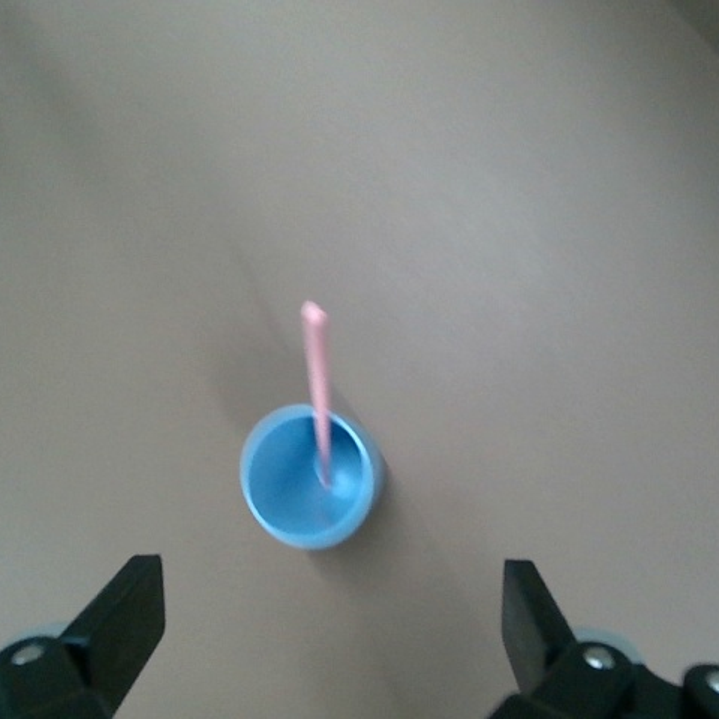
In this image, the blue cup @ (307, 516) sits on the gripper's left.
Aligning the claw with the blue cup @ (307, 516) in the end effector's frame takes 3.3 cm to the left and 6.9 cm down.
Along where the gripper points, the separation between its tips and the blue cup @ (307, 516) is 21.8 cm.
